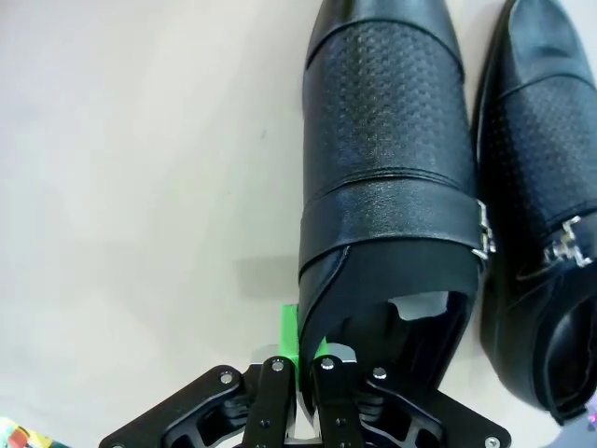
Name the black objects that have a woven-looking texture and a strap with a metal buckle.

They are a pair of shoes.

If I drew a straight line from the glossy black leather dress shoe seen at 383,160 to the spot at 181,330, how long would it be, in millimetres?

188 mm

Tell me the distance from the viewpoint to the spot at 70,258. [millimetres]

209 mm

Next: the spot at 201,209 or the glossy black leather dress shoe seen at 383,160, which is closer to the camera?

The glossy black leather dress shoe seen at 383,160

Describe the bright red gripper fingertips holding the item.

The gripper's fingertips are actually bright green, not red.

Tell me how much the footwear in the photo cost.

I can't tell what it cost from the photo.

